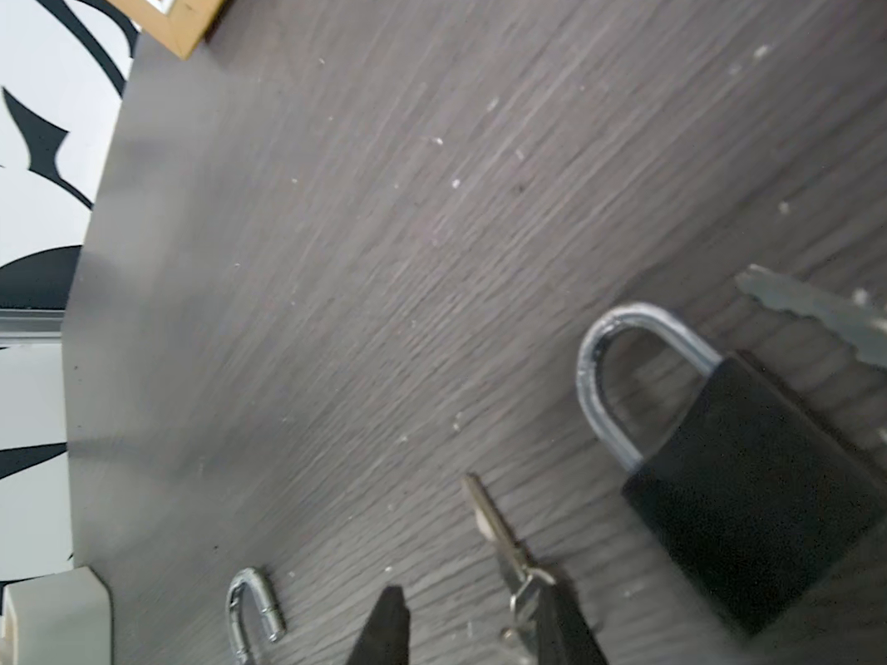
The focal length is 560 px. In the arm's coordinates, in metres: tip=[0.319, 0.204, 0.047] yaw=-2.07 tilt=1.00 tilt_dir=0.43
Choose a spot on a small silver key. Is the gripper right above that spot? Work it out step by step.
Small silver key: at (505, 548)
Where the gripper would land: (592, 562)
Gap right in the picture ≈ -0.022 m
Gap up in the picture ≈ -0.002 m
Picture right, in the arm's axes = (cos(yaw), sin(yaw)) = (cos(-2.07), sin(-2.07)) = (-0.479, -0.878)
Picture up, in the arm's axes = (-sin(yaw), cos(yaw)) = (0.878, -0.479)
Move = gap right × picture right + gap up × picture up = -0.022 × (-0.479, -0.878) + (-0.002) × (0.878, -0.479) = (0.009, 0.020) m
New position = tip + move = (0.319, 0.204) + (0.009, 0.020) = (0.328, 0.224) m
Length of the move = √(0.009² + 0.020²) = 0.022 m
Lined up (within 0.02 m)? 0.022 ≥ 0.02, so no
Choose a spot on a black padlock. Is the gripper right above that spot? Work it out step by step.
Black padlock: at (741, 481)
Where the gripper would land: (592, 562)
Gap right in the picture ≈ 0.037 m
Gap up in the picture ≈ 0.025 m
Picture right, in the arm's axes = (cos(yaw), sin(yaw)) = (cos(-2.07), sin(-2.07)) = (-0.479, -0.878)
Picture up, in the arm's axes = (-sin(yaw), cos(yaw)) = (0.878, -0.479)
Move = gap right × picture right + gap up × picture up = 0.037 × (-0.479, -0.878) + 0.025 × (0.878, -0.479) = (0.004, -0.044) m
New position = tip + move = (0.319, 0.204) + (0.004, -0.044) = (0.323, 0.160) m
Length of the move = √(0.004² + (-0.044)²) = 0.044 m
Lined up (within 0.02 m)? 0.044 ≥ 0.02, so no
